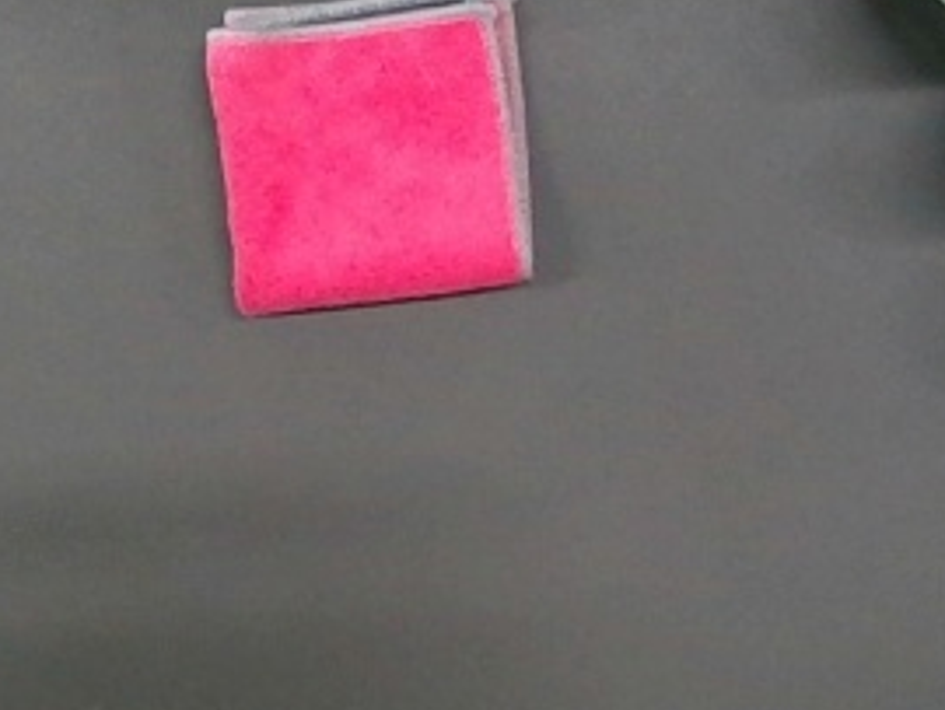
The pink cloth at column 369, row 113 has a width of 119 mm.
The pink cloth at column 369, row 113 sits 537 mm from the camera.
